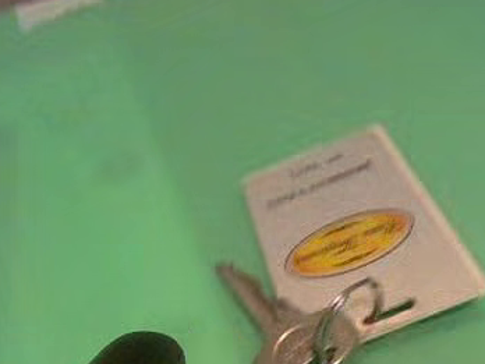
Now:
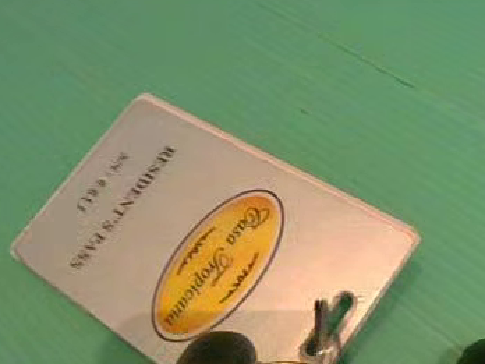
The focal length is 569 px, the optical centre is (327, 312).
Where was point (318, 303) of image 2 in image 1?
moved
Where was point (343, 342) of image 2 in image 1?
moved
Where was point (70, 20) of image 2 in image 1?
[304, 67]
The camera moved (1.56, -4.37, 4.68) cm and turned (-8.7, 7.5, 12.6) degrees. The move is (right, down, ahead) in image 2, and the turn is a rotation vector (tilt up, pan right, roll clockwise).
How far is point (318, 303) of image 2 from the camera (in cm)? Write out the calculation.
In image 1: it moved, so can't triangulate
Estimated depth ≈ 11.4 cm
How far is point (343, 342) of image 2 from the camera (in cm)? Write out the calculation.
In image 1: it moved, so can't triangulate
Estimated depth ≈ 11.1 cm
